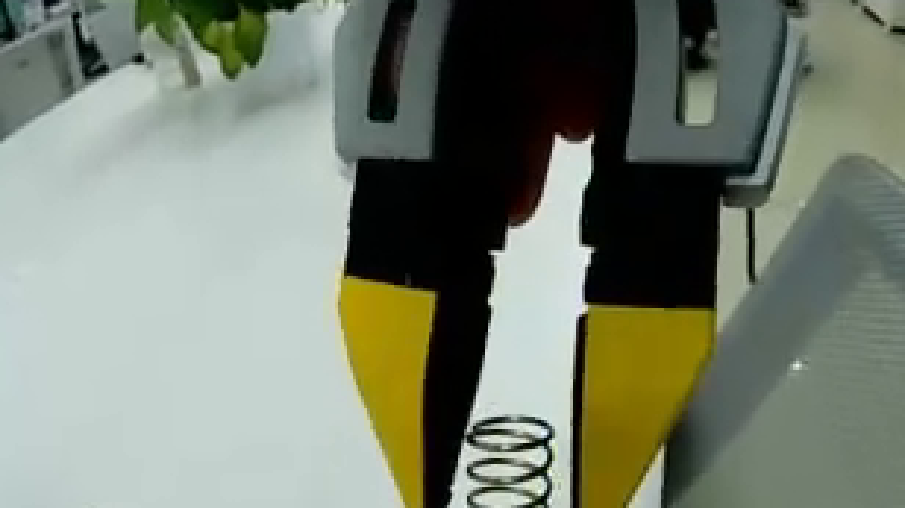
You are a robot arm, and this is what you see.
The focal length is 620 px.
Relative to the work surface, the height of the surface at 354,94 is 8.6in.
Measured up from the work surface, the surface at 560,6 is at 9.1in.
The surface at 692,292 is 7.8in above the work surface.
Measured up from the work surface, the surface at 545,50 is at 8.7in.
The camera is 10.1in above the work surface.
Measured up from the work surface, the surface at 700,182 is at 8.3in.
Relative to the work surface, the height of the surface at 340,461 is 0.0in.
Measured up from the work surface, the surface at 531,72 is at 8.5in.
